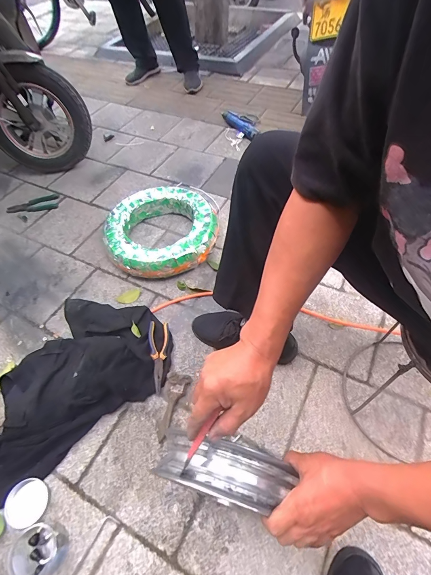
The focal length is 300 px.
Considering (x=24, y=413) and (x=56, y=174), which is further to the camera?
(x=56, y=174)

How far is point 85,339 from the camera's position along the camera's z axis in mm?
813

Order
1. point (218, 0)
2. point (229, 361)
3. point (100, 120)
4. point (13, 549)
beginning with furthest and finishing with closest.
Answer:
point (218, 0) → point (100, 120) → point (13, 549) → point (229, 361)

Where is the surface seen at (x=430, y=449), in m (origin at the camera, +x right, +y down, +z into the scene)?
(0.465, 0.350, 0.652)

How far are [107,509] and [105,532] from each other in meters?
0.037

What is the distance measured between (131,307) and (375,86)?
2.562 feet

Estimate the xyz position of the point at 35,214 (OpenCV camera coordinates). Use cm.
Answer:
(-67.6, -27.5, 113.3)

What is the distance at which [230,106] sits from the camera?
159.0 centimetres

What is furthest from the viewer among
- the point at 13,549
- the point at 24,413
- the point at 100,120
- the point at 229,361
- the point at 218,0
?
the point at 218,0

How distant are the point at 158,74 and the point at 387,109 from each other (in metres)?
2.004

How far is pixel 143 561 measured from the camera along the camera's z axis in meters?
0.568

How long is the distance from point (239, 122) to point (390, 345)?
4.037 feet

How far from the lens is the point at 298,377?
76.3cm

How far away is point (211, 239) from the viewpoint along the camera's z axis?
0.980 m

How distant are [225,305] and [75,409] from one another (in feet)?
1.364

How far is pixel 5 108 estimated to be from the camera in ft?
3.536

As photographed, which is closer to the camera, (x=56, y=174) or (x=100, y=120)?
(x=56, y=174)

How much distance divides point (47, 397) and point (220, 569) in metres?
0.509

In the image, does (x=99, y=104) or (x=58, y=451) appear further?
(x=99, y=104)

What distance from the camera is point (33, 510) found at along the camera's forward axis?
0.611m

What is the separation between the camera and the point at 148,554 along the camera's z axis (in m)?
0.573

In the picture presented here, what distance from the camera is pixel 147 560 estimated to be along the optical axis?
1.864ft

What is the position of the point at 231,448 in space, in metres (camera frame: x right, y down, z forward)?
(0.024, 0.237, 0.446)
